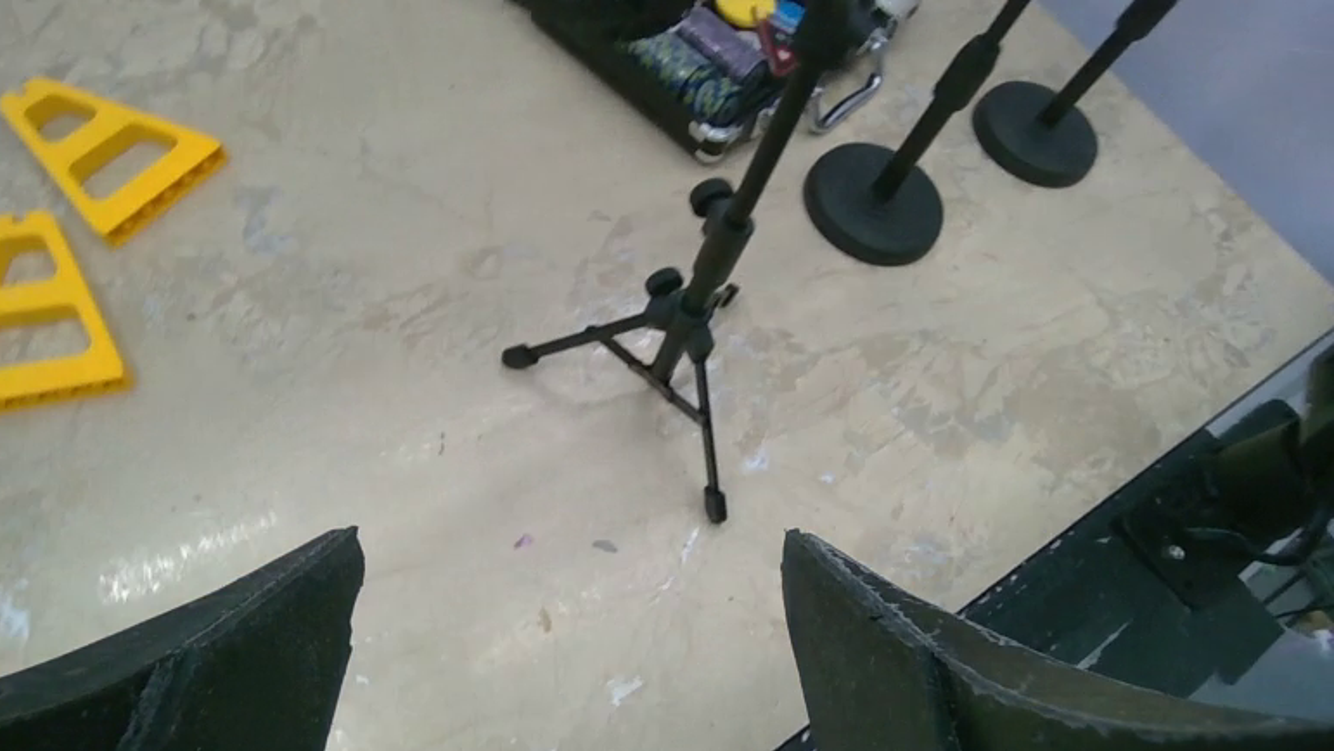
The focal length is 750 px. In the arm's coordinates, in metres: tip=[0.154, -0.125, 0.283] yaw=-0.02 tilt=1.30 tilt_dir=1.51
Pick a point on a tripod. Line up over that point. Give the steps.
Tripod: pixel (827, 38)
Spot straight below the gripper: (514, 694)
Offset right in the image: about 0.076 m
Offset up in the image: about 0.168 m
Image right, in the arm's axes = (cos(yaw), sin(yaw)) = (cos(-0.02), sin(-0.02)) = (1.000, -0.020)
Image up, in the arm's axes = (-sin(yaw), cos(yaw)) = (0.020, 1.000)
Move = offset right * image right + offset up * image up = 0.076 * (1.000, -0.020) + 0.168 * (0.020, 1.000) = (0.079, 0.166) m
Goal = tip + move = (0.154, -0.125) + (0.079, 0.166) = (0.233, 0.041) m
Distance to move = sqrt(0.079^2 + 0.166^2) = 0.184 m
Already lined up (within 0.02 m)? 0.184 >= 0.02, so no
